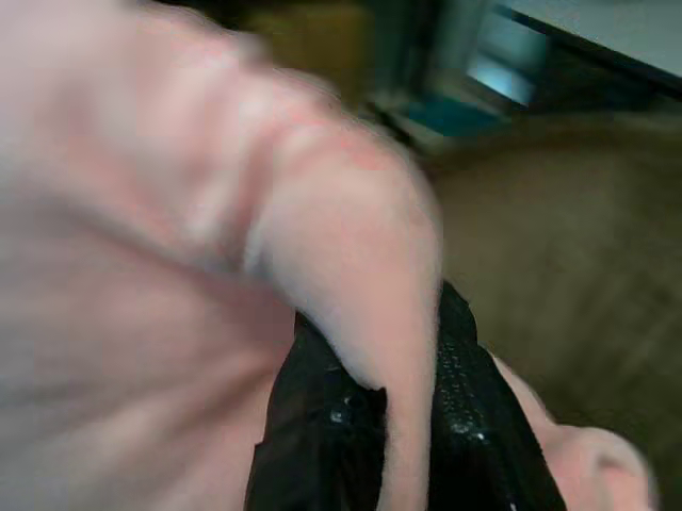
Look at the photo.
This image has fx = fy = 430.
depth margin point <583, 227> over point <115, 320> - 13.5 inches.
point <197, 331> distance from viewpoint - 3.9 inches.
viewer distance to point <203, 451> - 3.9 inches.
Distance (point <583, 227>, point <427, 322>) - 17.4 inches.
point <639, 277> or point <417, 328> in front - Point <417, 328>.
